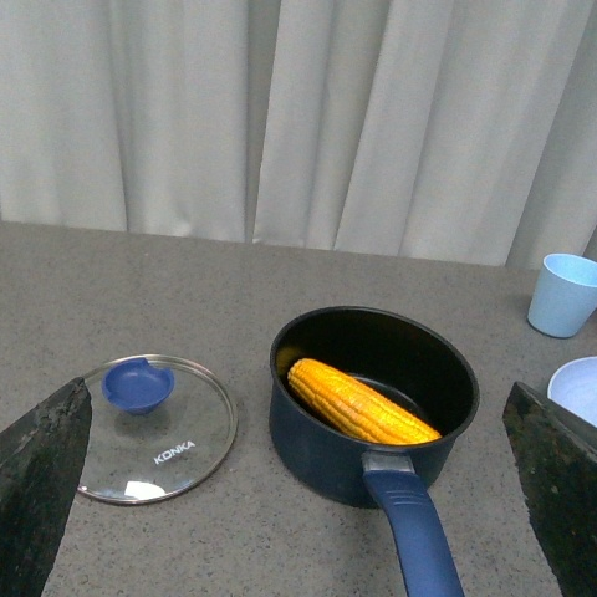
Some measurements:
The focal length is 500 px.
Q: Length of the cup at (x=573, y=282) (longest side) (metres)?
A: around 0.105 m
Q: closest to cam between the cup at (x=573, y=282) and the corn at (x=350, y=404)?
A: the corn
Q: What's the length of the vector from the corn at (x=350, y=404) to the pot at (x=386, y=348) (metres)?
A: around 0.103 m
